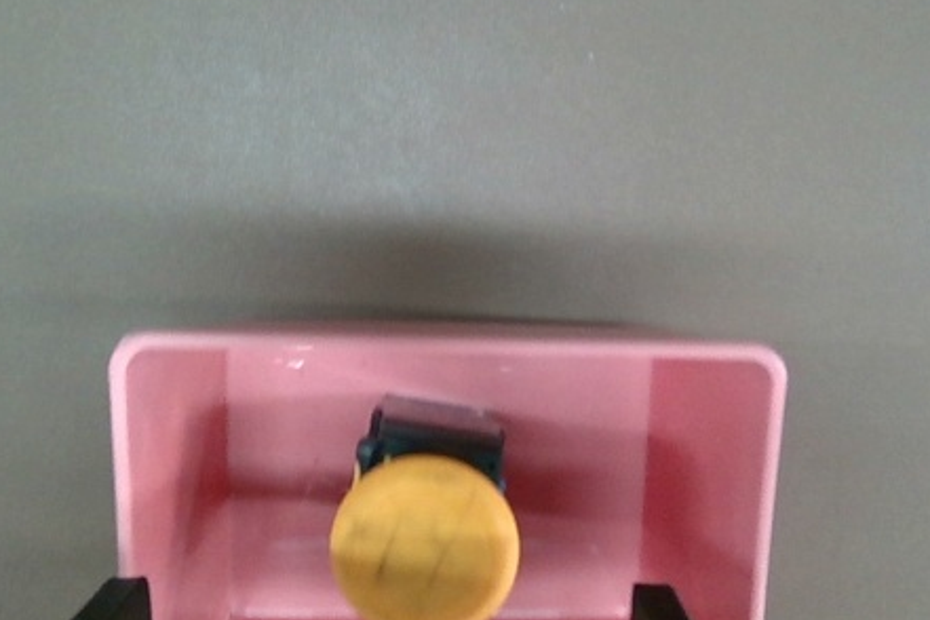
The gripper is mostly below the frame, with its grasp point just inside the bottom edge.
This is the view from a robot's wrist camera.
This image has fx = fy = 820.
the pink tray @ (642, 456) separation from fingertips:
11.1 centimetres
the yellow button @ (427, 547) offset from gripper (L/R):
right by 0.6 centimetres
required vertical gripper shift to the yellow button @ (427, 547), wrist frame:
up by 1.2 centimetres
